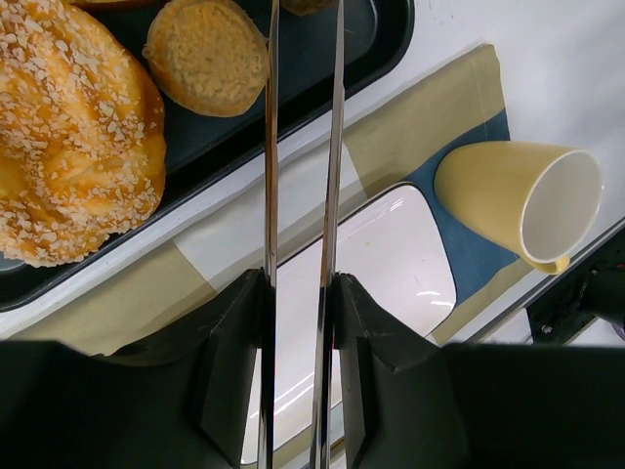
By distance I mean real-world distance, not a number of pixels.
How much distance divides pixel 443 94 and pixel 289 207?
0.153 meters

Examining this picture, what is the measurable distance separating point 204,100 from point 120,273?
0.129 m

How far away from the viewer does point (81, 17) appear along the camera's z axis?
14.9 centimetres

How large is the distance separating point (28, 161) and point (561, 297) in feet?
1.759

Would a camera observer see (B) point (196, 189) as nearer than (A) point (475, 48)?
Yes

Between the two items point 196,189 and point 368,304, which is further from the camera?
point 196,189

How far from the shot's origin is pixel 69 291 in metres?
0.250

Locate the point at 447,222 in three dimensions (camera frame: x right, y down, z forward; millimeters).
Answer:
(125, -15, 354)

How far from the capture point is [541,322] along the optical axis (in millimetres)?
467

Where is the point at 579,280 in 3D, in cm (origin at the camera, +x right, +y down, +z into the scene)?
(32.8, 5.2, 46.7)

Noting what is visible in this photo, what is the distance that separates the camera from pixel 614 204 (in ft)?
1.499

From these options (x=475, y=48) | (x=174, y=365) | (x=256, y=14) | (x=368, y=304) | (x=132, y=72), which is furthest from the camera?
(x=475, y=48)

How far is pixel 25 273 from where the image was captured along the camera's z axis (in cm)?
23.2

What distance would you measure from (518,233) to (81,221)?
0.255 meters

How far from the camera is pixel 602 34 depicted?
358 mm

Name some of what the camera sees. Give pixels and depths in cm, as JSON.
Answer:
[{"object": "large orange bun", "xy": [68, 137], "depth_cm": 17.4}, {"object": "pale round roll", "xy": [207, 54], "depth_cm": 20.4}]

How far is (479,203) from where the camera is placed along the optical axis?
286 mm

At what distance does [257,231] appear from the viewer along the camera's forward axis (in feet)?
0.913
